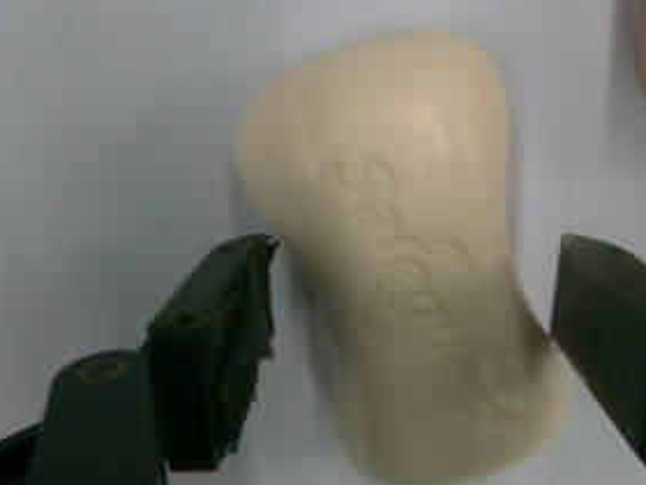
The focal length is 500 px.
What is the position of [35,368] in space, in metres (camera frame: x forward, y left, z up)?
(0.131, 0.071, -0.031)

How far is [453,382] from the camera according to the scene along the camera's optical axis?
0.105m

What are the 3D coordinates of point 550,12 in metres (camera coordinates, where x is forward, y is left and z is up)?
(0.108, -0.051, 0.052)

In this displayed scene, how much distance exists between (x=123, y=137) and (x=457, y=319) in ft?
0.273

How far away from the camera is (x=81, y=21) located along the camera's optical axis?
10.8cm

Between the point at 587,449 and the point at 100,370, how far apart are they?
0.136 m

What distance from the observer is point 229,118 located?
11.4cm

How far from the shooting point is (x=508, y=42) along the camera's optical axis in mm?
110

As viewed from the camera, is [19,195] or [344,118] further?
[19,195]

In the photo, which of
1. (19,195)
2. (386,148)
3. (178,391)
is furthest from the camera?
(19,195)

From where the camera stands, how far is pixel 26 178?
0.385 feet

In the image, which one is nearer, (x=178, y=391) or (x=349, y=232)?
(x=178, y=391)

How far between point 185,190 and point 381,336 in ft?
0.183

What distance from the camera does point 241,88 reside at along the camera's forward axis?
112 millimetres

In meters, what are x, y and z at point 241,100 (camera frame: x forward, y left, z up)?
(0.113, 0.018, 0.032)

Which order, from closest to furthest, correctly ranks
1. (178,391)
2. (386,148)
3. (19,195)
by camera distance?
1. (178,391)
2. (386,148)
3. (19,195)

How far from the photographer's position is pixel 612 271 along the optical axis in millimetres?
76

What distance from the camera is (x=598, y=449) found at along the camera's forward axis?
0.141 m

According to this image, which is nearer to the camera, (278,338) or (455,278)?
(455,278)

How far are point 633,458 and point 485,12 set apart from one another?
0.133 m

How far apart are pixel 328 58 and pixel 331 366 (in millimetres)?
76

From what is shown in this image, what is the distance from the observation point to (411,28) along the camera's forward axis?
0.109m

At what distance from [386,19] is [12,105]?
0.272ft
